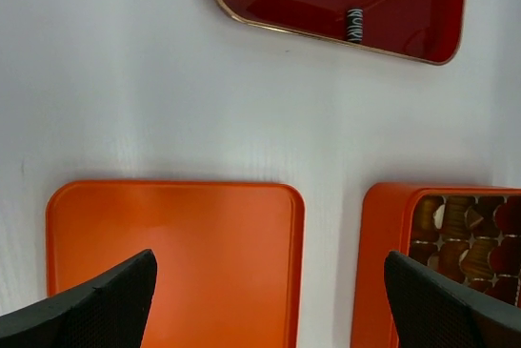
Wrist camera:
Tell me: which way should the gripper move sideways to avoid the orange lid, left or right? right
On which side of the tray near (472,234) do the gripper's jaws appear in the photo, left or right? left
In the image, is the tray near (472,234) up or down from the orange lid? up
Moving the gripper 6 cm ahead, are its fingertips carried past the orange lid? Yes.
